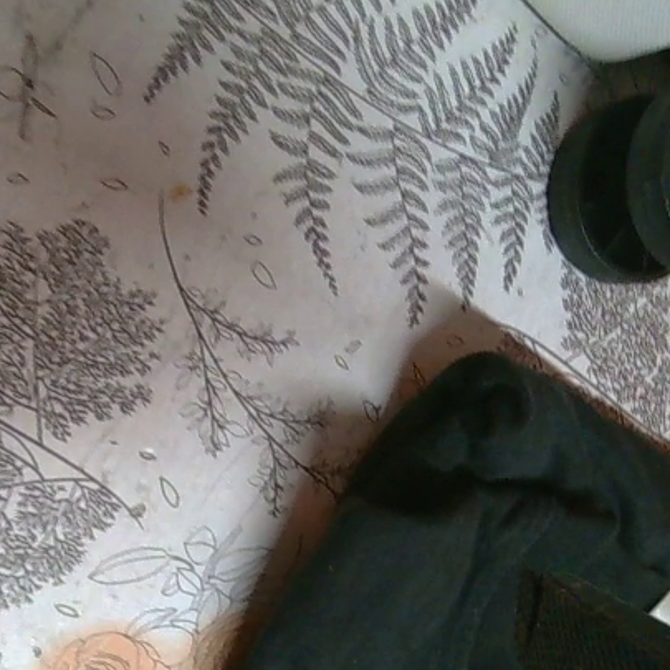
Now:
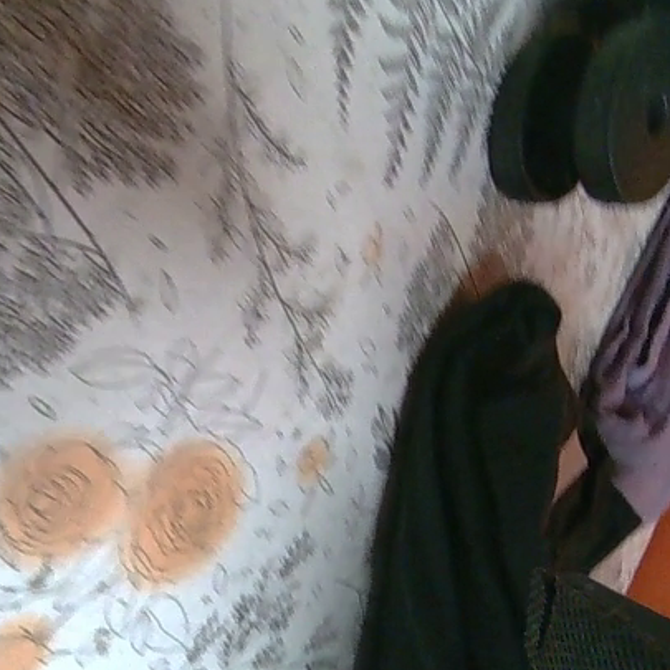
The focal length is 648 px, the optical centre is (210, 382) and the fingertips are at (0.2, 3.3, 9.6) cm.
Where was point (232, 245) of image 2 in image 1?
[230, 436]
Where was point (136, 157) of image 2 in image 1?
[107, 397]
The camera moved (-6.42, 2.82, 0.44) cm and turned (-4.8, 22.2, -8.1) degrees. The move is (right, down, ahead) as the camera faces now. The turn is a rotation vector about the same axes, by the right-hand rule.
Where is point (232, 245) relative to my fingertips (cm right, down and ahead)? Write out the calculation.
In image 1: (230, 436)
Lens distortion: small
With the camera's turn undone = (230, 436) rotated by (4.8, -22.2, 8.1) degrees = (-35, 367)
Disparity in x = -35 - 232 = -267 px
Pixels from centre = -35 - 210 = -245 px
Depth = (focal length × move right - pixels from centre × move ahead) / disparity = (648 × (-6.42) - (-245) × 0.44) / (-267) = (-4160.16 - (-107.8)) / (-267) = -4052.36 / (-267) = 15.2 cm
Right of the camera = (x - centre x) × depth / focal length = (232 - 210) × 15.2 / 648 = 0.5 cm
Down from the camera = (y - centre y) × depth / focal length = (245 - 382) × 15.2 / 648 = -3.2 cm
From the fingertips = (right, down, depth) - fingertips = (0.5, -3.2, 15.2) - (0.2, 3.3, 9.6) = (0.3, -6.5, 5.6) cm
Is that point where the fingertips would close? no
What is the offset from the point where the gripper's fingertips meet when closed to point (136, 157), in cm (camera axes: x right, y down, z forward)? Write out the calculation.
In image 1: (107, 397)
Lens distortion: small
With the camera's turn undone = (107, 397) rotated by (4.8, -22.2, 8.1) degrees = (-180, 303)
Disparity in x = -180 - 136 = -316 px
Pixels from centre = -180 - 210 = -390 px
Depth = (focal length × move right - pixels from centre × move ahead) / disparity = (648 × (-6.42) - (-390) × 0.44) / (-316) = (-4160.16 - (-171.6)) / (-316) = -3988.56 / (-316) = 12.6 cm
Right of the camera = (x - centre x) × depth / focal length = (136 - 210) × 12.6 / 648 = -1.4 cm
Down from the camera = (y - centre y) × depth / focal length = (157 - 382) × 12.6 / 648 = -4.4 cm
From the fingertips = (right, down, depth) - fingertips = (-1.4, -4.4, 12.6) - (0.2, 3.3, 9.6) = (-1.6, -7.7, 3.0) cm
Is that point where the fingertips would close? no
